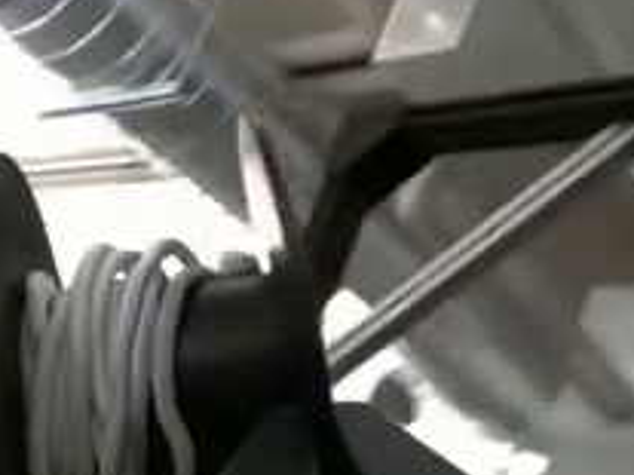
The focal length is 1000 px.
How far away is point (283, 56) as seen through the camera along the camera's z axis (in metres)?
3.286

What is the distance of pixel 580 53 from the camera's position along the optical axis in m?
2.005

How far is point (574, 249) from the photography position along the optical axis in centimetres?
378.5

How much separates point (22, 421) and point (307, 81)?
3.280 meters

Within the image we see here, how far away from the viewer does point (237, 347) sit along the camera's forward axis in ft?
0.367

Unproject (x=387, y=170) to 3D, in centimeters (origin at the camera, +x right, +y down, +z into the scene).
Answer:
(5.0, -5.0, 75.3)

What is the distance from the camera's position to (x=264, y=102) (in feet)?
10.660

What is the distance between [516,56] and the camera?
208.8 centimetres

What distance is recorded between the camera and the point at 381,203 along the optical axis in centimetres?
76.7

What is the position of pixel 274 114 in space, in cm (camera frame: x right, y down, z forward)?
(-14.9, -39.9, 327.5)

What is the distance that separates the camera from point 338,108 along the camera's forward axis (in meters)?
3.383

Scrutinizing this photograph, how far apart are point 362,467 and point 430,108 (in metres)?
0.666

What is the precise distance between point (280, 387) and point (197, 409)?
10mm

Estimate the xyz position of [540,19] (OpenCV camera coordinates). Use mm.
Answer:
(422, -415, 1966)

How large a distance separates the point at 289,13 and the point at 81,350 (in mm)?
3046

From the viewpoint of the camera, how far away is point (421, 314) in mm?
675

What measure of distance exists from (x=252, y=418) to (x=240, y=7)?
311.8cm

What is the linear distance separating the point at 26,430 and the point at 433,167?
0.660 m
